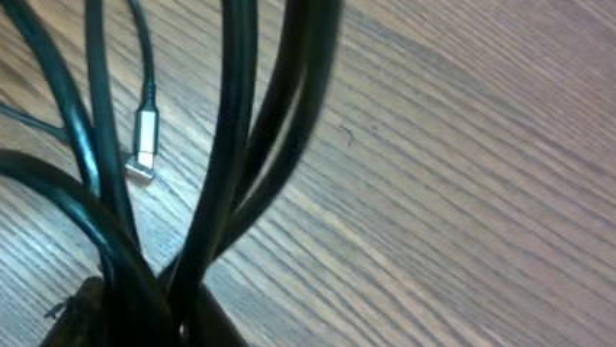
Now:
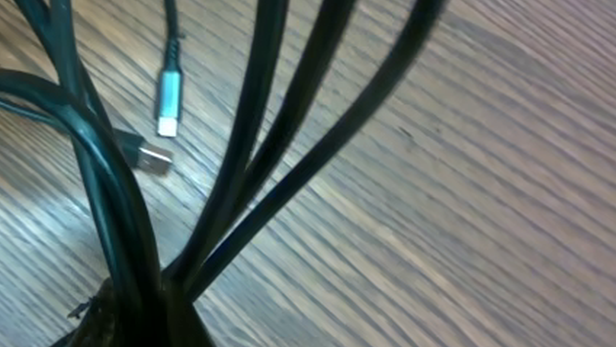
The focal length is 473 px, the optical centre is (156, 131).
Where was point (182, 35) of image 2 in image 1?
[149, 48]
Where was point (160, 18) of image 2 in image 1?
[130, 33]
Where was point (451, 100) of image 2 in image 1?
[385, 102]
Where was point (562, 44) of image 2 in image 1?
[479, 52]
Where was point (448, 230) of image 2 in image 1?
[385, 213]
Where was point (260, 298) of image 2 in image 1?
[222, 277]
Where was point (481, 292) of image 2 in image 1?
[414, 267]
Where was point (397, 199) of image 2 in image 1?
[340, 188]
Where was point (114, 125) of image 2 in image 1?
hidden
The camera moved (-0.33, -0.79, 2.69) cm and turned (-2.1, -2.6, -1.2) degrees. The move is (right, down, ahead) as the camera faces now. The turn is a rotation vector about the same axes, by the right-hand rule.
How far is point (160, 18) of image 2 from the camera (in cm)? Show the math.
In image 1: (130, 33)
Lens distortion: small
With the camera's turn undone = (130, 33) rotated by (2.1, 2.6, 1.2) degrees = (154, 15)
Shift in x = 154 - 160 = -6 px, too small to triangulate
Depth: about 21.8 cm
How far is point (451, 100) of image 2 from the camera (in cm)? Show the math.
In image 1: (385, 102)
Lens distortion: small
With the camera's turn undone = (385, 102) rotated by (2.1, 2.6, 1.2) degrees = (414, 89)
Shift in x = 414 - 451 = -37 px
Pixels from centre = 414 - 156 = 258 px
Depth = (focal length * move right - pixels from centre * move ahead) / shift = (473 * (-0.33) - 258 * 2.69) / (-37) = (-156.09 - 694.02) / (-37) = -850.11 / (-37) = 23.0 cm
